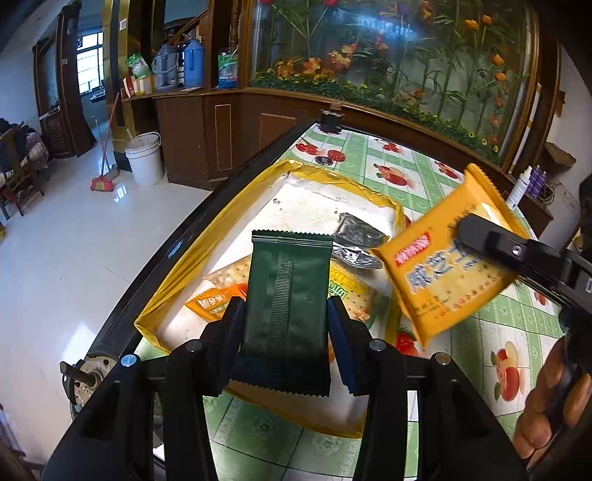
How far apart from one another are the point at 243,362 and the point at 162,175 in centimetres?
194.8

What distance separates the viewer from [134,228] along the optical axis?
127.5cm

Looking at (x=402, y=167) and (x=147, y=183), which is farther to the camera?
(x=147, y=183)

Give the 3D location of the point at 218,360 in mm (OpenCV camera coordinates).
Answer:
(-23, 42, 71)

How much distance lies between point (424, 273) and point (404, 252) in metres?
0.02

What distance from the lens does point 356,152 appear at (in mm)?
494

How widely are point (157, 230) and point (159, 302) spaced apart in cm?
133.7

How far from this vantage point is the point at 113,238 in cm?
120.0

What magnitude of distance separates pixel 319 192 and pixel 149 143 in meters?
1.71

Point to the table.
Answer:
(492, 333)

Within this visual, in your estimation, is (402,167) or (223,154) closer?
(402,167)

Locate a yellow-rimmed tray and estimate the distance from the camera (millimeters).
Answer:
(155, 318), 154 millimeters

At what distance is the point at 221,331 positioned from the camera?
0.09 m

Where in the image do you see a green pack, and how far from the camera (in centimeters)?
(286, 296), 11.9 centimeters

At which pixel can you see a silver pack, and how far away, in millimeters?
(355, 255), 234 millimeters

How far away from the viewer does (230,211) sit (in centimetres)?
23.2

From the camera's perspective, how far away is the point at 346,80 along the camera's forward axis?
3.409 ft

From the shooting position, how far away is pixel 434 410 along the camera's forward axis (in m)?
0.04

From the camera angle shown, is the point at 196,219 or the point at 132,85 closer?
the point at 196,219

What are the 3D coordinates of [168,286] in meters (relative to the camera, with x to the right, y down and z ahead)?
(-0.095, 0.035, 0.166)

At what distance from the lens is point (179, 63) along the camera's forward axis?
41.30 inches
